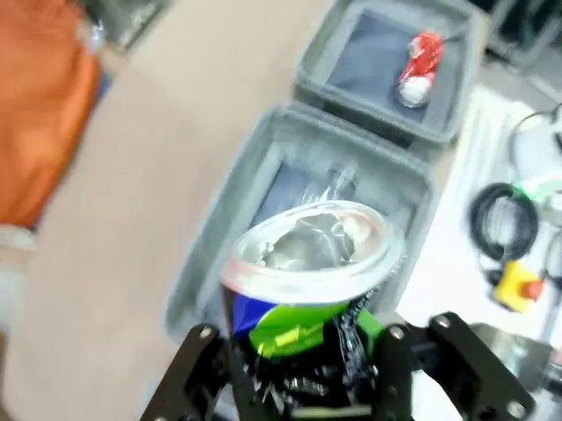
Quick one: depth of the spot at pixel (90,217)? It's 44.9 centimetres away.
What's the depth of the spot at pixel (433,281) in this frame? Roughly 52.2 centimetres from the viewpoint.
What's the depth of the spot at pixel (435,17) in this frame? 42.2 centimetres from the camera.
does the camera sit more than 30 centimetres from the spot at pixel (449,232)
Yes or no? yes
